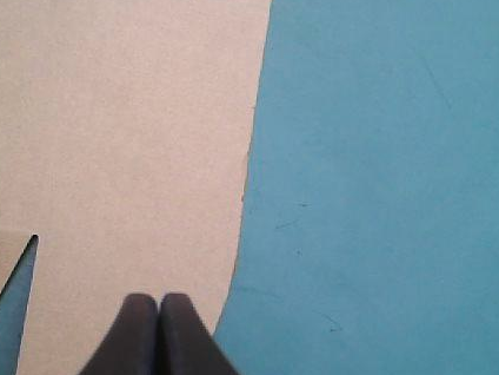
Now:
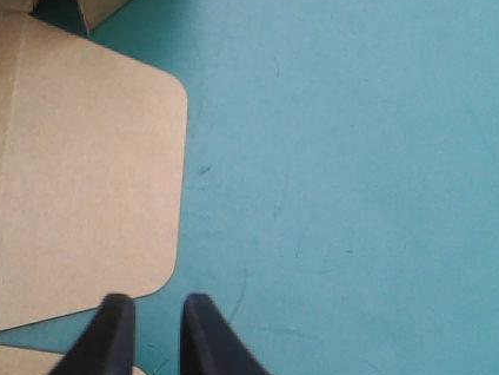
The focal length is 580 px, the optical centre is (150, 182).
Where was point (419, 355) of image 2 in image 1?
[373, 310]
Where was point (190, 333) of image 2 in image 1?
on the gripper
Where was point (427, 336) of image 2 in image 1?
[381, 290]
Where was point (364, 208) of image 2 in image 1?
[315, 163]
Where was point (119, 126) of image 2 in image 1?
[58, 87]
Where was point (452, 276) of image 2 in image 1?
[404, 229]
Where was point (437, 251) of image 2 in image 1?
[389, 204]
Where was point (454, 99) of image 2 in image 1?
[405, 48]
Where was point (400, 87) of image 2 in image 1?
[350, 37]
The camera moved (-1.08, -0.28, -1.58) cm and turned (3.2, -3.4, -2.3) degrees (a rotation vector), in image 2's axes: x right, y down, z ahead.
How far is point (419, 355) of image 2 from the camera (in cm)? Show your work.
Match in image 1: (373, 310)
Lens distortion: small
Without the rotation = (373, 310) rotated by (-3.2, 3.4, 2.3) degrees = (411, 358)
Shift in x = 411 − 419 = -8 px, too small to triangulate
Estimated depth ≈ 30.0 cm
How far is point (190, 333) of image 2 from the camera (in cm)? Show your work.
Match in image 1: it moves with the camera, so can't triangulate
Estimated depth ≈ 10.2 cm
